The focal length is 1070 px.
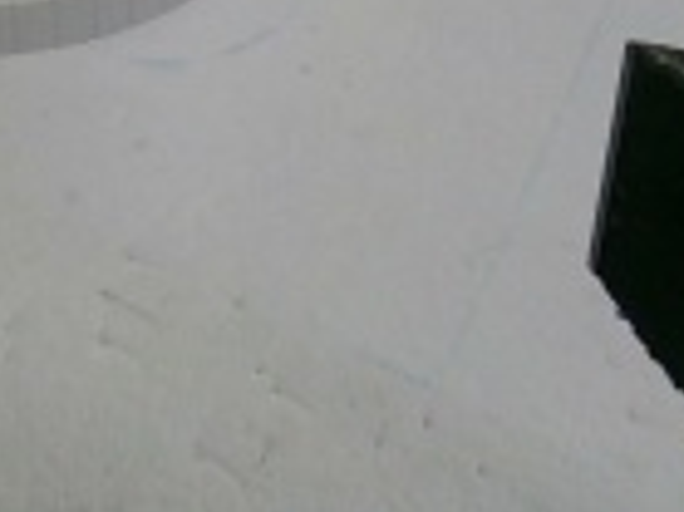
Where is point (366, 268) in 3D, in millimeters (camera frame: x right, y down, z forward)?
(4, 2, 222)

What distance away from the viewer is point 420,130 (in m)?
0.250

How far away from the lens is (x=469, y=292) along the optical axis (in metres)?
0.221

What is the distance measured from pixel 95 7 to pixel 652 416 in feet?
0.497

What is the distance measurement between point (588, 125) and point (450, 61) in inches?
1.40

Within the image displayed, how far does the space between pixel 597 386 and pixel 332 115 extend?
0.084 meters

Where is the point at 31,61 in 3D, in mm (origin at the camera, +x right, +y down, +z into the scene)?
(-75, -47, 249)

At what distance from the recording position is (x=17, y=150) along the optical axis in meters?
0.229

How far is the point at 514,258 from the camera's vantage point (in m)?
0.229

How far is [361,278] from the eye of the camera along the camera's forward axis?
0.720ft

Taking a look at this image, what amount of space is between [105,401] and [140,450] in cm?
1.2

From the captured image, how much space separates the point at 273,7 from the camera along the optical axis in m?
0.274

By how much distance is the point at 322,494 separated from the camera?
0.187 metres

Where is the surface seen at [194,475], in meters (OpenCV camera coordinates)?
(-0.026, 0.037, 0.185)

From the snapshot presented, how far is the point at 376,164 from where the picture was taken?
0.241m

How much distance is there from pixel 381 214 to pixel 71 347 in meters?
0.072

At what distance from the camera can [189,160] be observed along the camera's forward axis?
234 millimetres

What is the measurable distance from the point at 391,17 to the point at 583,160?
0.063 meters
